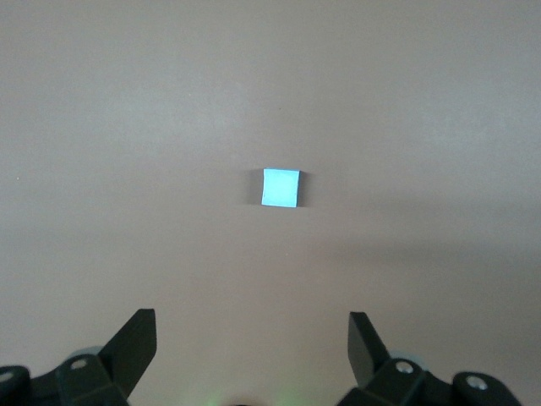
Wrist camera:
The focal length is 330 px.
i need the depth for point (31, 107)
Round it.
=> ~62 centimetres.
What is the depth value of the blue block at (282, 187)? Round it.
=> ~59 centimetres.
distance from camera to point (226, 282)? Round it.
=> ~65 centimetres.
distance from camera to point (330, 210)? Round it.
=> ~61 centimetres.
